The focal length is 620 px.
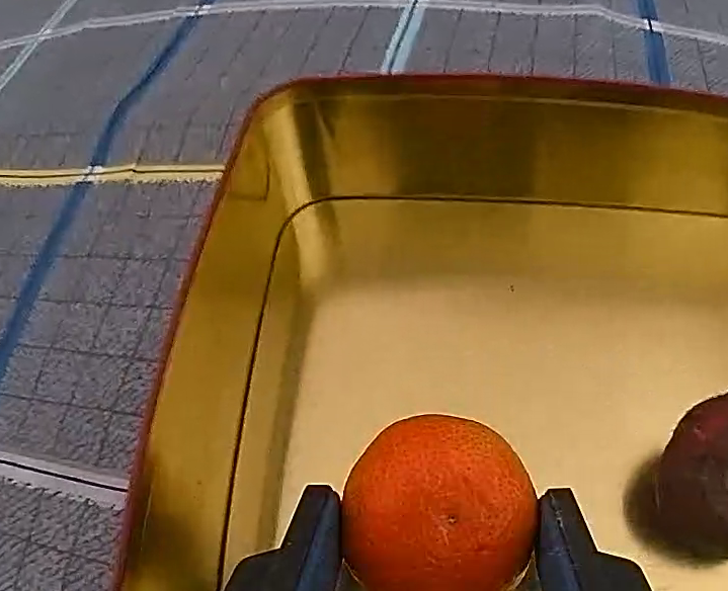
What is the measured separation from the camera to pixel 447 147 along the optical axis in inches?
6.44

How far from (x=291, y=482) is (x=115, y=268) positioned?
0.093m

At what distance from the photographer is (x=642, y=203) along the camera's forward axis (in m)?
0.172

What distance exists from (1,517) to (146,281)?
8.4 centimetres

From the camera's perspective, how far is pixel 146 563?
98 mm

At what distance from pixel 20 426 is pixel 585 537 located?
0.157 metres

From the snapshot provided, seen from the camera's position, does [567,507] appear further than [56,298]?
No

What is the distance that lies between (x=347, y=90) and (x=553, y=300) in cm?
7.8

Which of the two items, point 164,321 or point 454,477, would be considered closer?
point 454,477

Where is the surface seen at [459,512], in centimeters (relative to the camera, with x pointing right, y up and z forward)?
(1.7, -3.9, 10.5)

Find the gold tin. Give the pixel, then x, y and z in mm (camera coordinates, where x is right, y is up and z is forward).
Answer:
[535, 134], at (44, 43, 155)

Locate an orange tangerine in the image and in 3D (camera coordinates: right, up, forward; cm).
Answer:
[438,515], at (1.3, -3.9, 10.5)

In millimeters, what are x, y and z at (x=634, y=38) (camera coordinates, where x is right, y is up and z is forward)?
(110, 110, 228)

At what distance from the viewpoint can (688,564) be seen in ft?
0.402

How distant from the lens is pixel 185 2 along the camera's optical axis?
280 millimetres

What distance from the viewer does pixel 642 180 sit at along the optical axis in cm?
16.4

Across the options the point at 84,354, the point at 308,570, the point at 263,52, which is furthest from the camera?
the point at 263,52

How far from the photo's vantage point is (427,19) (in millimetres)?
245

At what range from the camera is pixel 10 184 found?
0.732ft
